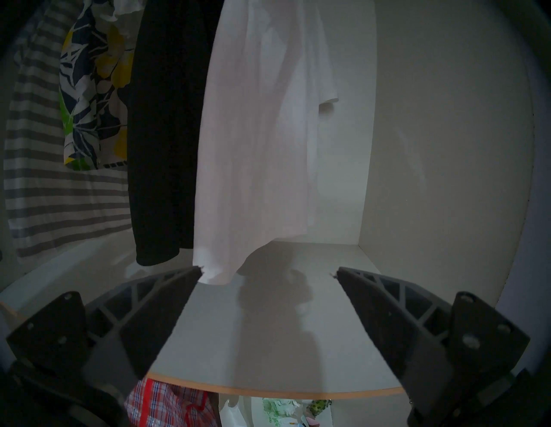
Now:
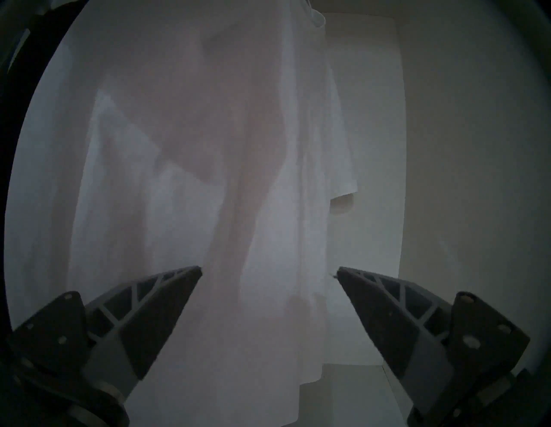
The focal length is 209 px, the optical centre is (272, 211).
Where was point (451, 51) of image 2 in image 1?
out of view
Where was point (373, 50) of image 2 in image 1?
out of view
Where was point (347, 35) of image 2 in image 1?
out of view
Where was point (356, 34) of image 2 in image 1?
out of view
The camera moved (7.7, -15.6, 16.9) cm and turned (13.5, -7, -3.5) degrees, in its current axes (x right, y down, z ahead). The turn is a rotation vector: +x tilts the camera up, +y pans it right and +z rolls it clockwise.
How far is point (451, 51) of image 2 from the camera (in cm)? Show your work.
In image 1: out of view, so can't triangulate
Estimated depth ≈ 25.5 cm
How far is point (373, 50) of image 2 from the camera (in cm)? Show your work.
In image 1: out of view, so can't triangulate
Estimated depth ≈ 44.1 cm
